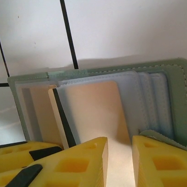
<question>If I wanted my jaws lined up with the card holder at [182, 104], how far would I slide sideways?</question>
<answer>Right by 0.028 m</answer>
